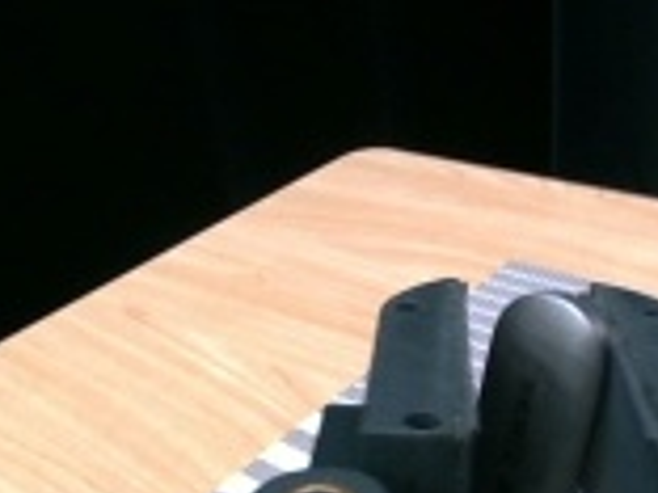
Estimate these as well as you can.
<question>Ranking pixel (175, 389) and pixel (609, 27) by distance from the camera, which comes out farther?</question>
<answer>pixel (609, 27)</answer>
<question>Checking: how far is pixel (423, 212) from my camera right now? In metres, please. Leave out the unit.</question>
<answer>0.559</answer>
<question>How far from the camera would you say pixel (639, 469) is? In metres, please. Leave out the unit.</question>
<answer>0.074</answer>
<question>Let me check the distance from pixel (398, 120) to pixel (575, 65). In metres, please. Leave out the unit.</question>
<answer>0.307</answer>
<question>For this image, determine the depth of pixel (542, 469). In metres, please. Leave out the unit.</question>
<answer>0.086</answer>
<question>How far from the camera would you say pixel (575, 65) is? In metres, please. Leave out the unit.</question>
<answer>1.441</answer>
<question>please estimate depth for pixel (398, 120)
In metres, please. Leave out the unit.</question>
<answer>1.559</answer>
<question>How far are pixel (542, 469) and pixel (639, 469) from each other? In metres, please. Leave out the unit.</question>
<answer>0.013</answer>
